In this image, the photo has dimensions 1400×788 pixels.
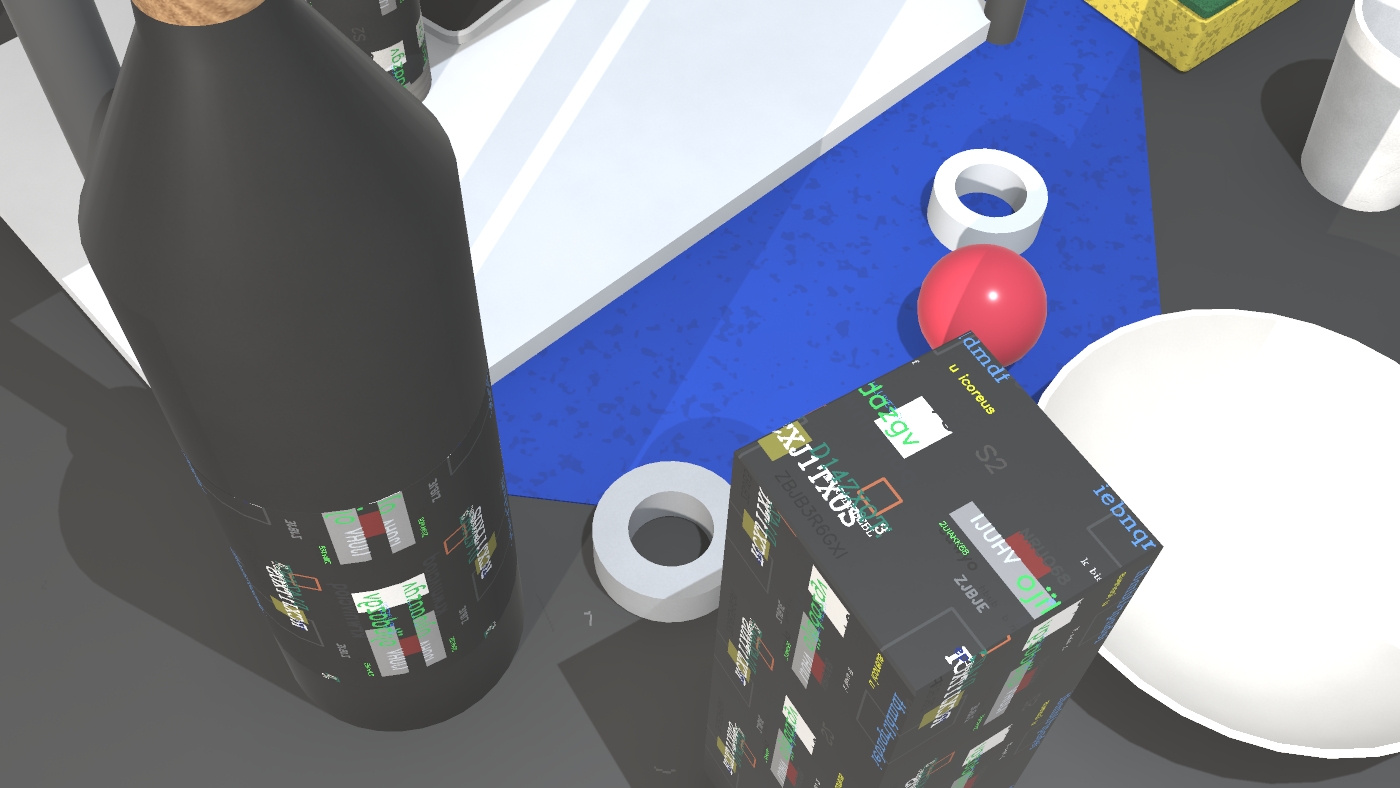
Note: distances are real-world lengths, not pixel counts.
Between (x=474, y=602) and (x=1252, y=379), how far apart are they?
32.6cm

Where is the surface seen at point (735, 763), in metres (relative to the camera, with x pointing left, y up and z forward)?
(-0.011, -0.118, 0.458)

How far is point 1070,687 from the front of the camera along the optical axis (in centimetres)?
38.2

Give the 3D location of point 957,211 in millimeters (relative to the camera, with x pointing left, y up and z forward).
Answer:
(-113, 80, 628)

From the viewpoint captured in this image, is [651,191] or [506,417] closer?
[506,417]

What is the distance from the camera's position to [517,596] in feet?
1.664

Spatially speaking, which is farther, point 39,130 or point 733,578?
point 39,130

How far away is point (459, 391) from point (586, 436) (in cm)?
20.1

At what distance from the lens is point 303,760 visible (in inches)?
19.67

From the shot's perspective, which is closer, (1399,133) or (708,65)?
(1399,133)

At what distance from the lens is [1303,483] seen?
57.1 cm

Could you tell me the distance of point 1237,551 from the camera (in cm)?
55.3

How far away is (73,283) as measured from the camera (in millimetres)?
598

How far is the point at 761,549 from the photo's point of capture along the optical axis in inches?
13.54

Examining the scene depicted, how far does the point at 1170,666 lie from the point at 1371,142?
0.868 feet

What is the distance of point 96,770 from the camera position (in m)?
0.495

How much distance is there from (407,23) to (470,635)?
11.39 inches

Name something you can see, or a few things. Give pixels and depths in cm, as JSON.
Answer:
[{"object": "box", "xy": [912, 585], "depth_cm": 31.2}, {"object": "ball", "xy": [984, 301], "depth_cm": 56.3}]
